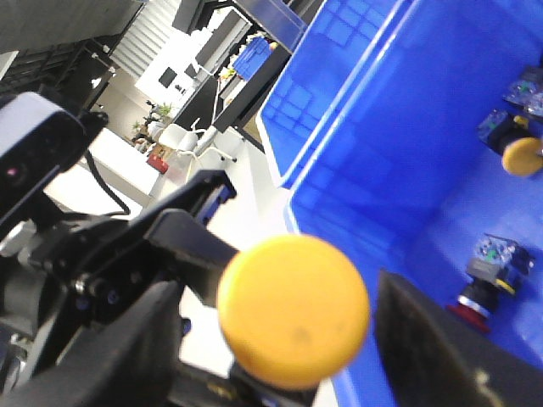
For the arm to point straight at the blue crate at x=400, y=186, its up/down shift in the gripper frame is 9 cm down.
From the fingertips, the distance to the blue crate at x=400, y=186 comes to 38 cm.
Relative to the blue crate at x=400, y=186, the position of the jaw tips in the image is lower.
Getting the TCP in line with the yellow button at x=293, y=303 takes 0 cm right and 1 cm up.
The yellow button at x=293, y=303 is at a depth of 10 cm.
